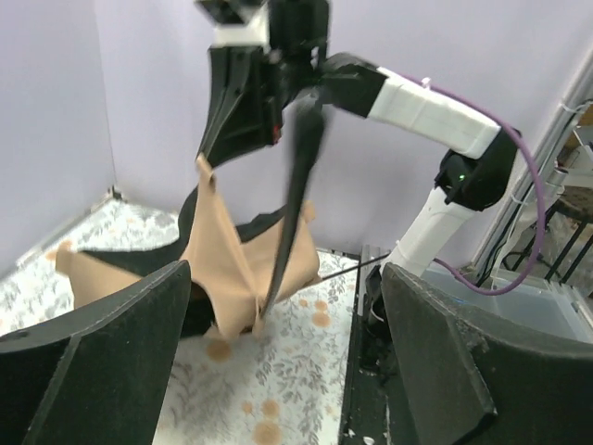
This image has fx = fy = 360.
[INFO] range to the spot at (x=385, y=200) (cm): 91
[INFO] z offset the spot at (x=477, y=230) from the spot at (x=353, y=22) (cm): 20
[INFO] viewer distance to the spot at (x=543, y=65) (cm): 69
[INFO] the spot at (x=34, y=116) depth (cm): 75
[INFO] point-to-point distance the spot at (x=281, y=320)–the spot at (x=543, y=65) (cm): 71
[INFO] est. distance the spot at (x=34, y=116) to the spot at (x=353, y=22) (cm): 68
